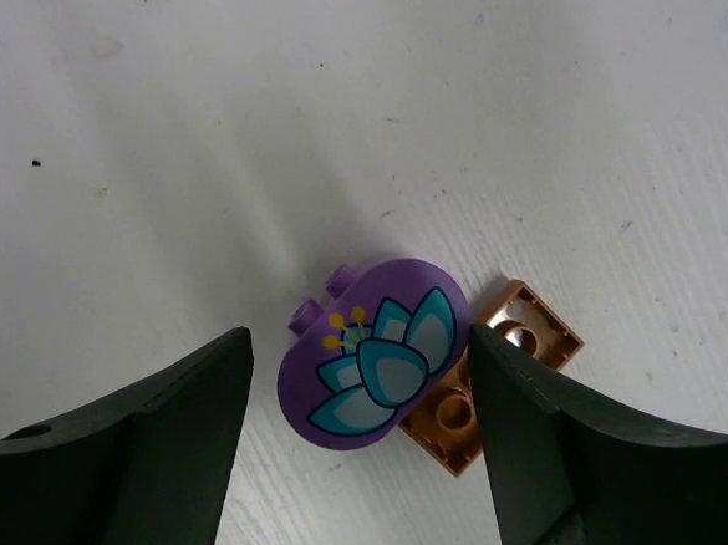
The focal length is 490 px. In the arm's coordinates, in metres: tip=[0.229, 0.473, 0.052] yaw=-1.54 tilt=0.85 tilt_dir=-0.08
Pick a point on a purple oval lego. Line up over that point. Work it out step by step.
Purple oval lego: at (372, 350)
Spot straight below the gripper: (360, 335)
Error right in the image ~ 0.003 m
Error up in the image ~ -0.003 m
Image right, in the arm's axes = (cos(yaw), sin(yaw)) = (cos(-1.54), sin(-1.54)) = (0.031, -1.000)
Image up, in the arm's axes = (-sin(yaw), cos(yaw)) = (1.000, 0.031)
Move = error right * image right + error up * image up = 0.003 * (0.031, -1.000) + (-0.003) * (1.000, 0.031) = (-0.003, -0.003) m
Target = tip + move = (0.229, 0.473) + (-0.003, -0.003) = (0.226, 0.470) m
Length of the move = sqrt((-0.003)**2 + (-0.003)**2) = 0.004 m
Lined up before the move (within 0.02 m)? 0.004 < 0.02, so yes
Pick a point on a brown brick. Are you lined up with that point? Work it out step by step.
Brown brick: at (530, 327)
Spot straight below the gripper: (360, 335)
Error right in the image ~ 0.060 m
Error up in the image ~ -0.002 m
Image right, in the arm's axes = (cos(yaw), sin(yaw)) = (cos(-1.54), sin(-1.54)) = (0.031, -1.000)
Image up, in the arm's axes = (-sin(yaw), cos(yaw)) = (1.000, 0.031)
Move = error right * image right + error up * image up = 0.060 * (0.031, -1.000) + (-0.002) * (1.000, 0.031) = (0.000, -0.060) m
Target = tip + move = (0.229, 0.473) + (0.000, -0.060) = (0.229, 0.413) m
Length of the move = sqrt(0.000**2 + (-0.060)**2) = 0.060 m
Lined up (within 0.02 m)? 0.060 >= 0.02, so no
